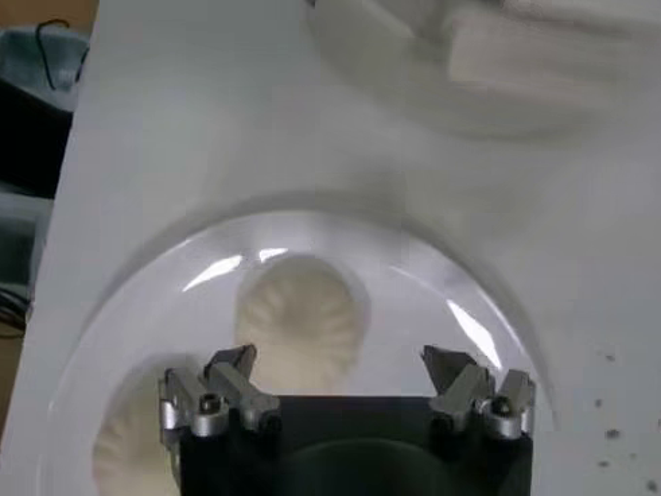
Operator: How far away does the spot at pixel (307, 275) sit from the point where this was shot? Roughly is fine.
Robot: Estimated at 30 centimetres.
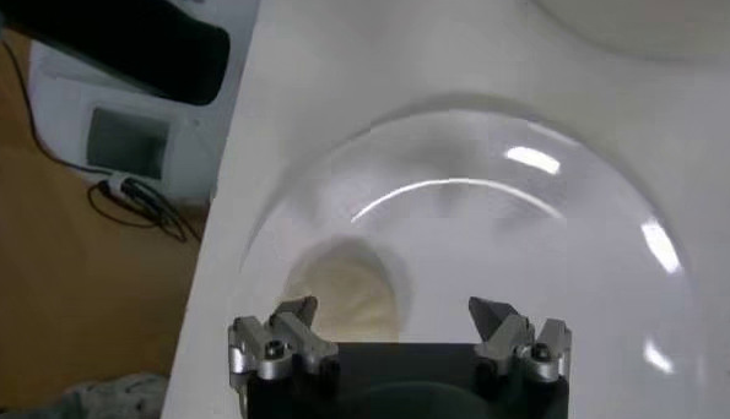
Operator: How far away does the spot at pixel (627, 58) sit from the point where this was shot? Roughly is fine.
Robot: Estimated at 30 centimetres.
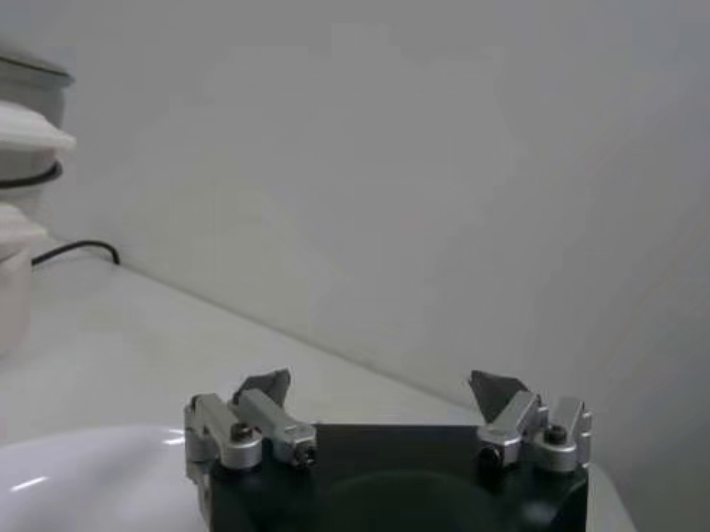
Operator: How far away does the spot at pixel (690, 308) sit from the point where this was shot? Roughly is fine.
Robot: Estimated at 47 centimetres.
